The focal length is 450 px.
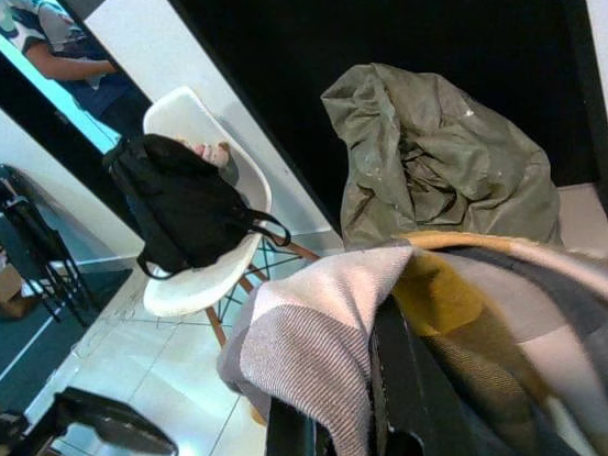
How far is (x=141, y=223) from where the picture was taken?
3.795 ft

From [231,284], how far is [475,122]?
0.65m

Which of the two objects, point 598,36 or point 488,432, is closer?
point 488,432

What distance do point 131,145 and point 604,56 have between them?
1021 millimetres

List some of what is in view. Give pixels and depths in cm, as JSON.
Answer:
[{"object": "white chair", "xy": [187, 291], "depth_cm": 114.9}]

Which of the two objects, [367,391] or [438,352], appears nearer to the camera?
[367,391]

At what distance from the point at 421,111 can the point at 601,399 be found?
2.980ft

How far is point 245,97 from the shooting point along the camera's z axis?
1.25 meters

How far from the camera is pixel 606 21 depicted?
78.2 cm

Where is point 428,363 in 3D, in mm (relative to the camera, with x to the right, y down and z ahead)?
(21, 23, 74)

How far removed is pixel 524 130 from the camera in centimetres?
106.7

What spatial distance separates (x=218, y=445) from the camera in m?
1.27

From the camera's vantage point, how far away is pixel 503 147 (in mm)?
878

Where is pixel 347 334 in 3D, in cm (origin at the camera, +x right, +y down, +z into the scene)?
(0.8, 1.8, 7.5)

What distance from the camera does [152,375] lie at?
1655mm

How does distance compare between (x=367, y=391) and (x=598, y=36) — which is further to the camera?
(x=598, y=36)

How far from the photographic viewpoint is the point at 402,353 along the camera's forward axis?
0.07m

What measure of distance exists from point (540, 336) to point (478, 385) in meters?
0.02
